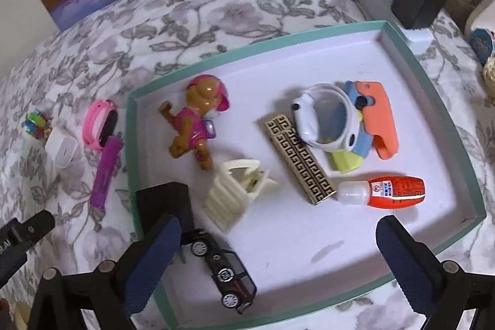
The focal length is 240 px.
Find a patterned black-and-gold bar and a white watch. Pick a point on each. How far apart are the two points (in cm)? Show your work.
Patterned black-and-gold bar: pixel (299, 159), depth ~ 18.6 cm
White watch: pixel (322, 118), depth ~ 19.8 cm
Difference across the image ~ 4.0 cm
Depth difference = 19.8 - 18.6 = 1.2 cm
Distance = sqrt(difference across the image**2 + depth difference**2) = sqrt(4.0**2 + 1.2**2) = 4.2 cm
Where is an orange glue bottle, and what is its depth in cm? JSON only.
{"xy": [383, 191], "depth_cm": 16.8}
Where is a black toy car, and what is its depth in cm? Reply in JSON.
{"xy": [222, 272], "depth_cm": 14.8}
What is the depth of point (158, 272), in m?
0.079
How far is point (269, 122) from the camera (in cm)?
19.9
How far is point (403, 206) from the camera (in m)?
0.168
